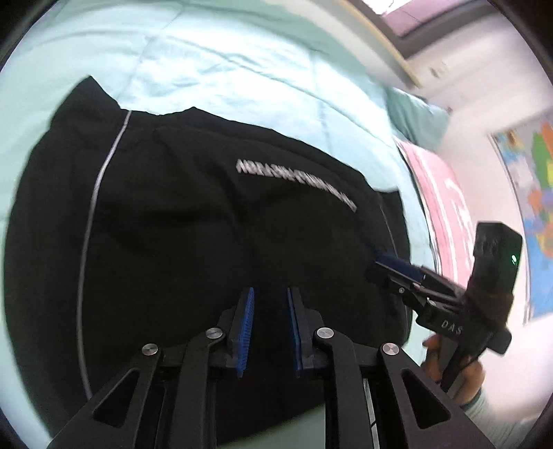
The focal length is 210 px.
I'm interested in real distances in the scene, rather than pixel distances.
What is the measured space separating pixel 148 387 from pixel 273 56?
22.40 inches

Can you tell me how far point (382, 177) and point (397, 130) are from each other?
1.340ft

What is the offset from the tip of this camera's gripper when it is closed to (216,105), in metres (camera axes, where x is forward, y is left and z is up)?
(0.132, 0.083, 0.228)

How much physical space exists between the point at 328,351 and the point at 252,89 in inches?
15.48

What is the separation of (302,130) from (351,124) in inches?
8.68

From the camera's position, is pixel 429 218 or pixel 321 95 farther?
pixel 429 218

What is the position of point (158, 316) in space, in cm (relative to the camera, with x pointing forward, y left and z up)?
(11.2, 7.1, -5.0)

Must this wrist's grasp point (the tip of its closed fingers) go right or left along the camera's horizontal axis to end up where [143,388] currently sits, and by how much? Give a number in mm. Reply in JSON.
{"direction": "left", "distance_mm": 39}

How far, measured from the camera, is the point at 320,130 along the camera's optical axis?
391 millimetres

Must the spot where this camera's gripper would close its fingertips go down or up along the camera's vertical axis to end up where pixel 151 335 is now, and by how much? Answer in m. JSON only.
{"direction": "down", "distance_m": 0.026}

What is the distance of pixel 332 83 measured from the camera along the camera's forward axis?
477 millimetres

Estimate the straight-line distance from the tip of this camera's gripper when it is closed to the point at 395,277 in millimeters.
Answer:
147

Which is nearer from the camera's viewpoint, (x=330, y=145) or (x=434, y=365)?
(x=434, y=365)

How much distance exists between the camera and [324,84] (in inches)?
17.79

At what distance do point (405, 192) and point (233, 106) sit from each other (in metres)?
0.564

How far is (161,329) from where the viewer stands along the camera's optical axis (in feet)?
0.362

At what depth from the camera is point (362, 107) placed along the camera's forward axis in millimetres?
540

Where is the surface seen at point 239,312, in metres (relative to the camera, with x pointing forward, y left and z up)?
(0.091, 0.015, -0.034)

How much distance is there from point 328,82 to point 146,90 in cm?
48.2

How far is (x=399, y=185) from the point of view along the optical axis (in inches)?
21.76

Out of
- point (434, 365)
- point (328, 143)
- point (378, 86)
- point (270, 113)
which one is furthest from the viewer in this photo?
point (378, 86)

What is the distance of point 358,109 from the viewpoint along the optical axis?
0.525 meters

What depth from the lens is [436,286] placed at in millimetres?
166

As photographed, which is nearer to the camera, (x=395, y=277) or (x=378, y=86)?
(x=395, y=277)

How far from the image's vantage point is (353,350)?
0.064 metres

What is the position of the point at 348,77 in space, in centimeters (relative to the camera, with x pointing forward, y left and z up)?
(53.2, -25.0, 53.2)

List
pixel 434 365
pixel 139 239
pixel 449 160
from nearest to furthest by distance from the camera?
1. pixel 139 239
2. pixel 434 365
3. pixel 449 160
